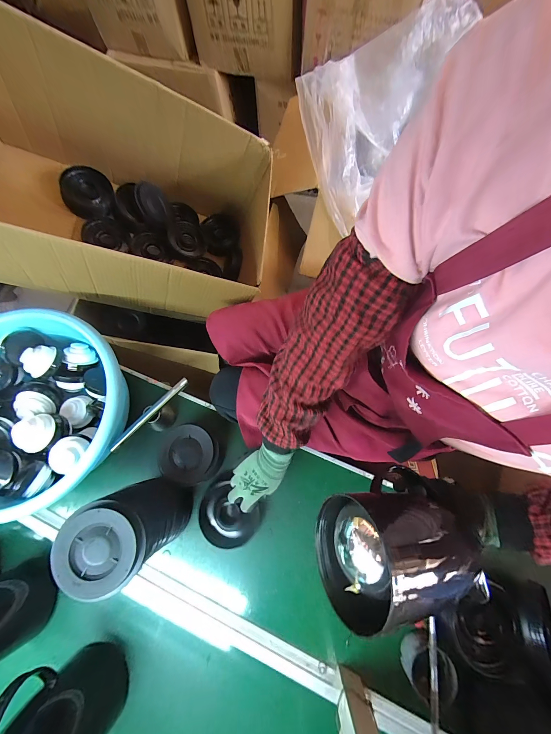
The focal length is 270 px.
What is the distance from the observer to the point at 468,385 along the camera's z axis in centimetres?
25.0

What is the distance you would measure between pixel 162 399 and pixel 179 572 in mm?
349

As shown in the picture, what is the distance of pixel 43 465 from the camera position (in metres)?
0.51

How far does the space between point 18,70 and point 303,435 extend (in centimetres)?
91.5

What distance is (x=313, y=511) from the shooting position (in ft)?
1.88

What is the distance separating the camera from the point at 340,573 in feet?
1.05

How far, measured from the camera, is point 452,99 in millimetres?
175

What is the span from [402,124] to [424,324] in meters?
0.74

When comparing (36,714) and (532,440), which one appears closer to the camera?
(532,440)

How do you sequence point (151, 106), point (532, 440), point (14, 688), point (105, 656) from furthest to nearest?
1. point (151, 106)
2. point (105, 656)
3. point (14, 688)
4. point (532, 440)

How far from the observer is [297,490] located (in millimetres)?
579

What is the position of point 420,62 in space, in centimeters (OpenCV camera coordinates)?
(32.9, -69.3, 61.7)

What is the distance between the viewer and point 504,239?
190 mm

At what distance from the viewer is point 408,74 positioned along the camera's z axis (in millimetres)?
631

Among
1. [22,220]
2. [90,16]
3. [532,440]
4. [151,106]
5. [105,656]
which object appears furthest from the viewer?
[90,16]

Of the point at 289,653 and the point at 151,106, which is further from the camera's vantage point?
the point at 151,106

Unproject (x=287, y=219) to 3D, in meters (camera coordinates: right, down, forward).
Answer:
(0.041, -0.491, 0.903)

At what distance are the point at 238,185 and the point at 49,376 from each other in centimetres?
75.3

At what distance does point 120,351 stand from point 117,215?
0.39 metres

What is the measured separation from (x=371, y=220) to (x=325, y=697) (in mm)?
730

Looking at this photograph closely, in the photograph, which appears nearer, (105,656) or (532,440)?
(532,440)

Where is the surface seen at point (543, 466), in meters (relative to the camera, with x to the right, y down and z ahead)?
(0.231, 0.085, 0.234)

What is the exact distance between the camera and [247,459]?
0.50 meters
